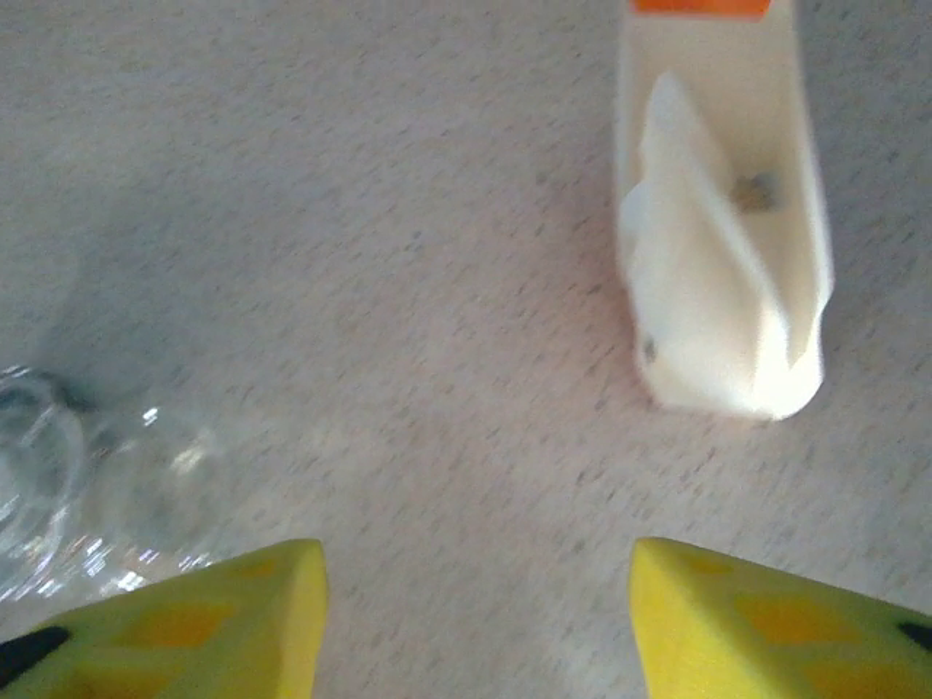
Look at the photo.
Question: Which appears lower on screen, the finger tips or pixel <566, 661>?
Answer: pixel <566, 661>

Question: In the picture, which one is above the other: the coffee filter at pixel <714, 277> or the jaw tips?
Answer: the coffee filter at pixel <714, 277>

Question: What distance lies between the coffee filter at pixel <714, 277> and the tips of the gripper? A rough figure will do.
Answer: 0.15 meters

